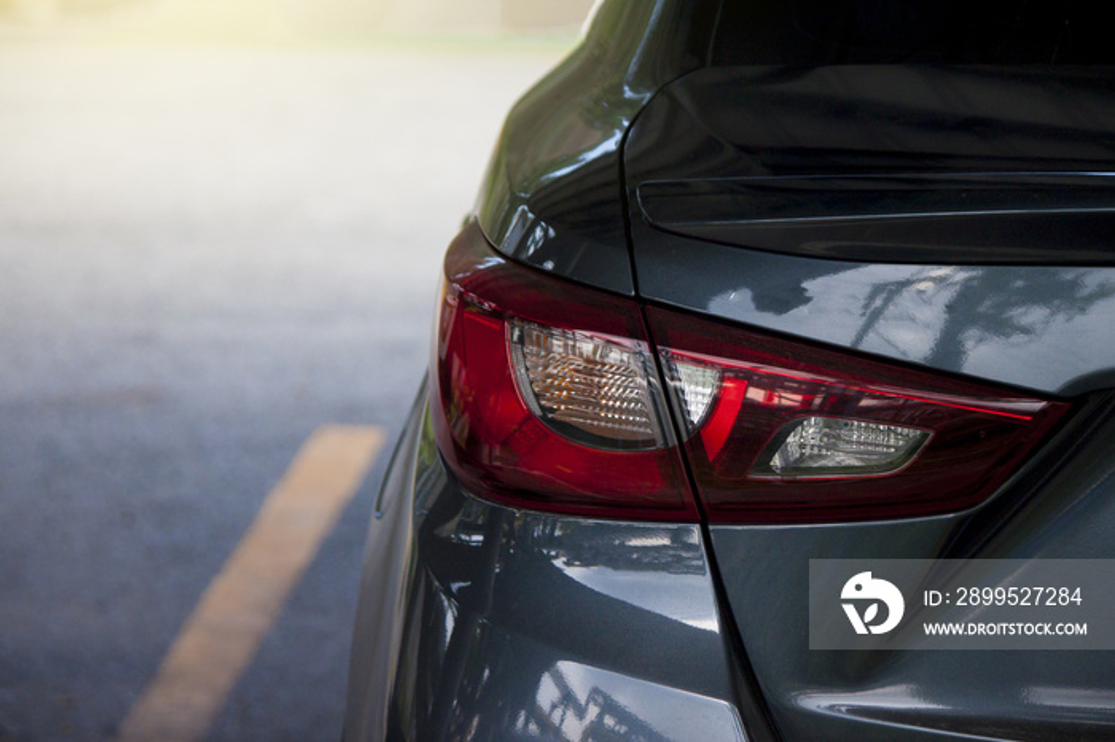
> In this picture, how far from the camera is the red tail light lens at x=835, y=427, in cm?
108.4 centimeters
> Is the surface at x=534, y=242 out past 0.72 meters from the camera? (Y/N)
Y
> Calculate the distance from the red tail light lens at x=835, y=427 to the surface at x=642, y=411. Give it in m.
0.132 meters
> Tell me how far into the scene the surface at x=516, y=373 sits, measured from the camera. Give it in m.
1.170 meters
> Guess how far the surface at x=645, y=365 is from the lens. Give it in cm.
111.2 centimeters
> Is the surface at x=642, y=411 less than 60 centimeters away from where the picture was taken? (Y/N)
N
